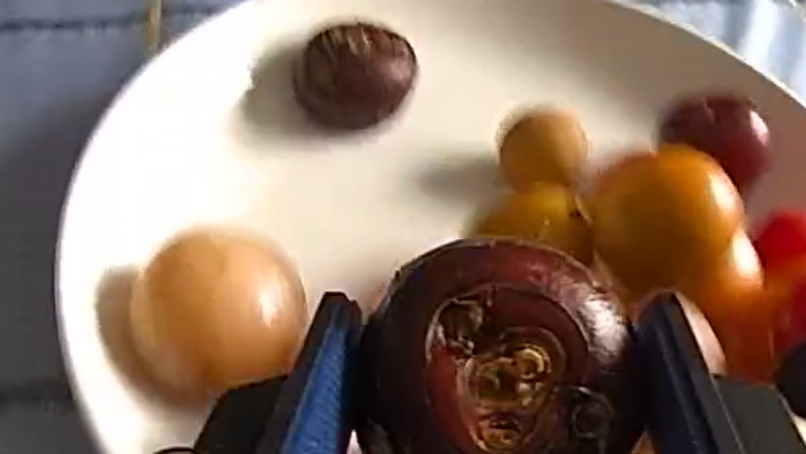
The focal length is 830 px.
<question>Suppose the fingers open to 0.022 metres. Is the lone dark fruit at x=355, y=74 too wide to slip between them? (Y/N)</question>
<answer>Y</answer>
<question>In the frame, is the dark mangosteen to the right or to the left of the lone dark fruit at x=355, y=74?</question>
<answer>right</answer>
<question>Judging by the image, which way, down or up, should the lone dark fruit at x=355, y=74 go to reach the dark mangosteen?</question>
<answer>down</answer>
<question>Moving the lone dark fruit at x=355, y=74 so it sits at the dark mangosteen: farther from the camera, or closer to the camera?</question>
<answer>closer</answer>
